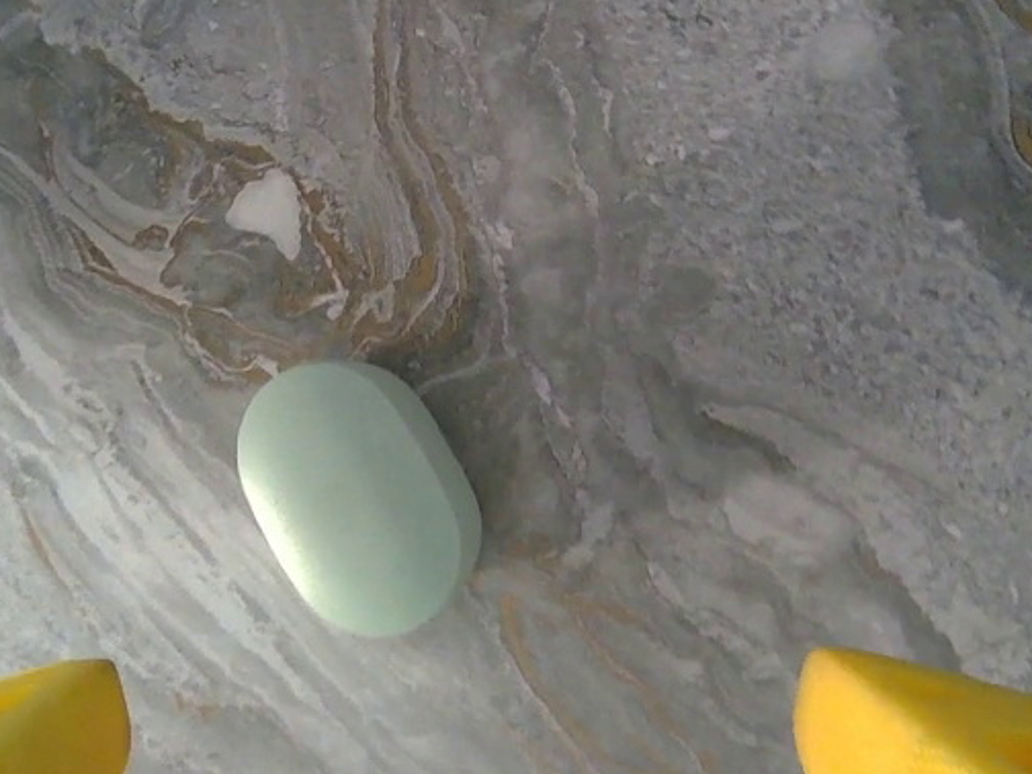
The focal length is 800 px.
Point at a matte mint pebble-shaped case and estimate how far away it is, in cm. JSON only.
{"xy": [353, 476], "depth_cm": 16.0}
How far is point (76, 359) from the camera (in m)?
0.210
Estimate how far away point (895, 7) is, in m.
0.150
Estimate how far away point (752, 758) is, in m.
0.166
